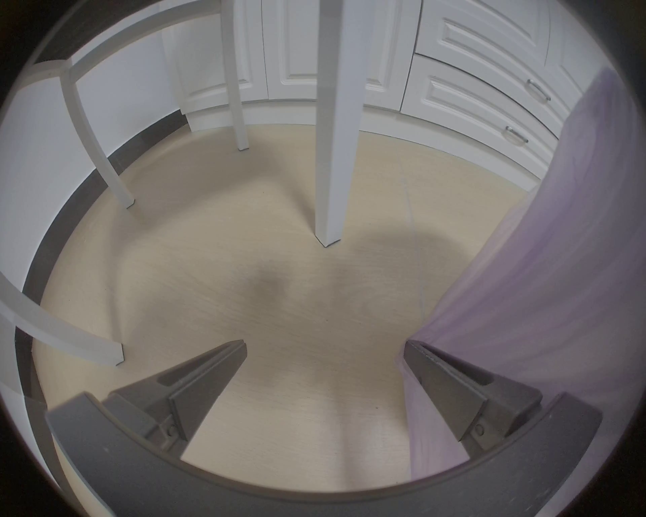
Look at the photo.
Need depth of the point at 291,307 from the camera. Reply in plain English.
Depth: 7.1 in.

Need depth of the point at 199,166 from the camera. Reply in plain English.
Depth: 13.6 in.

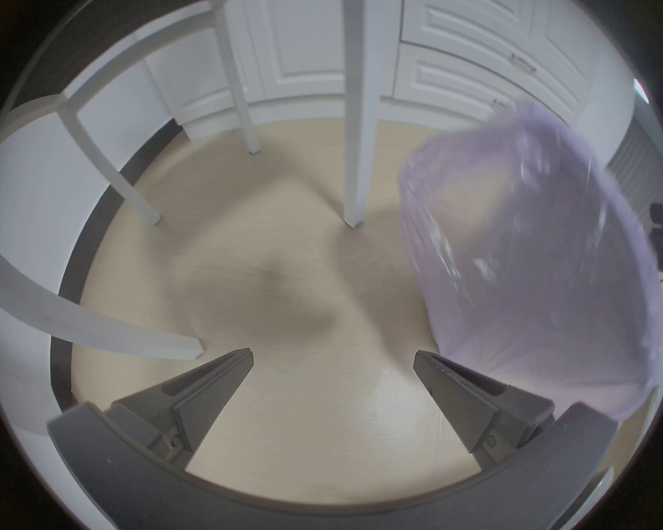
Need depth of the point at 231,290 from the camera. Reply in plain English.
Depth: 10.3 in.

Need depth of the point at 303,234 from the camera. Reply in plain English.
Depth: 11.7 in.

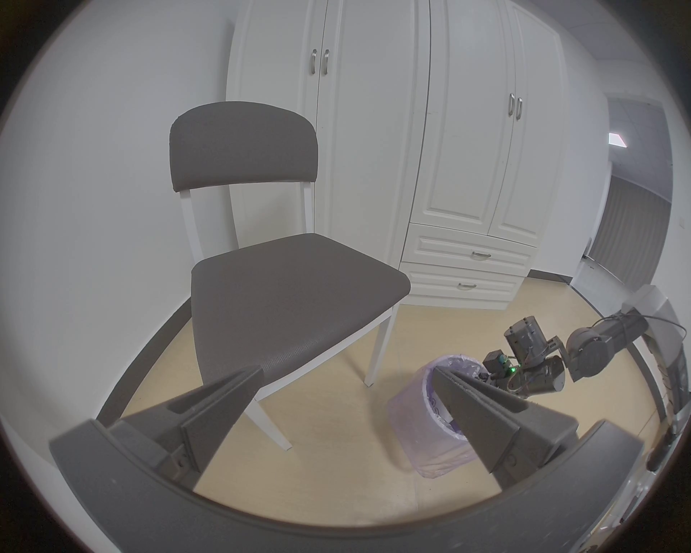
Need depth of the point at 351,267 from the camera. Reply in plain English.
Depth: 15.4 in.

Need depth of the point at 484,167 from the camera. Reply in plain English.
Depth: 23.0 in.

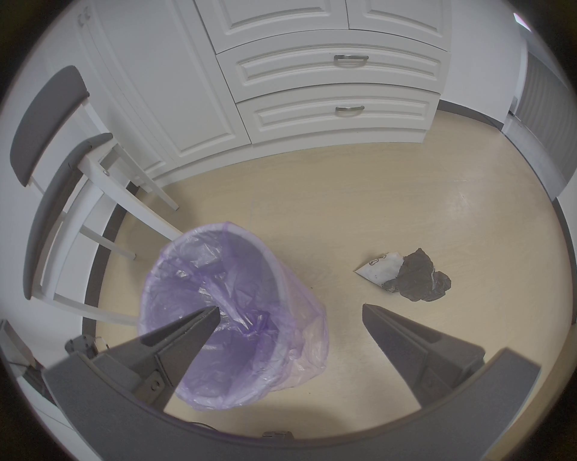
Need depth of the point at 168,174 from the camera. Reply in plain English.
Depth: 27.0 in.

Need depth of the point at 224,94 from the camera. Reply in plain English.
Depth: 15.7 in.

